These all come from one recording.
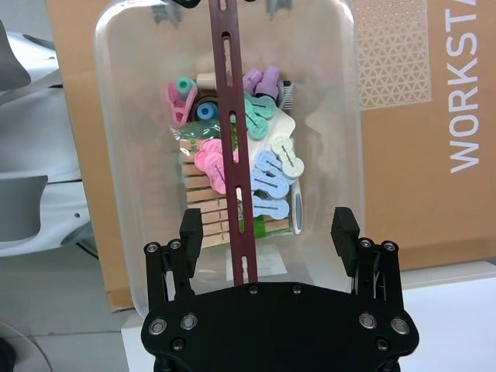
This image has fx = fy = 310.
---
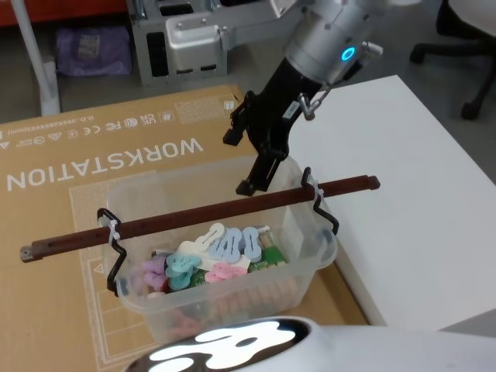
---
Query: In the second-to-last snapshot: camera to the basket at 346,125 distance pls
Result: ~22.8 centimeters
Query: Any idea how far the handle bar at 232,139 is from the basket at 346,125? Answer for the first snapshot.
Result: ~8.7 centimeters
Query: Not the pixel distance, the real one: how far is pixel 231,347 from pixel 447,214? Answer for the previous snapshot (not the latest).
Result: ~41.1 centimeters
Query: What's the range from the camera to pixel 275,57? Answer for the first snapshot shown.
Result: ~37.5 centimeters
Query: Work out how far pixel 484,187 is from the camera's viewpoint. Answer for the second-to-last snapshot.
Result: ~40.0 centimeters
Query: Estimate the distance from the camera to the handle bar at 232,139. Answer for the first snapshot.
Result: ~21.8 centimeters
